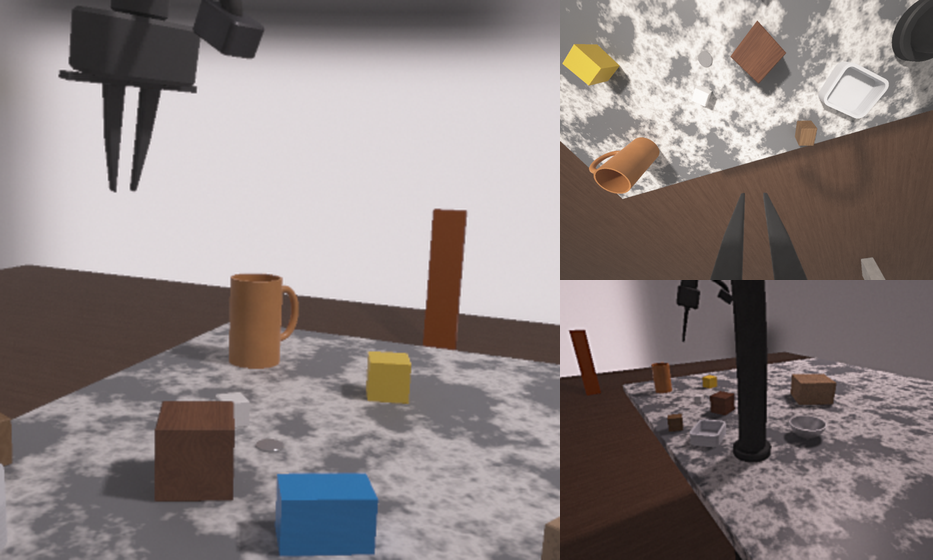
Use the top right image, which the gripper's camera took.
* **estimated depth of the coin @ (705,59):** 12 in.
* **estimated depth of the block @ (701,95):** 12 in.
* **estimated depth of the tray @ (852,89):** 12 in.
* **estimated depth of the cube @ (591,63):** 10 in.
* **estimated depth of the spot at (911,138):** 49 in.
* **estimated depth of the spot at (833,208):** 66 in.
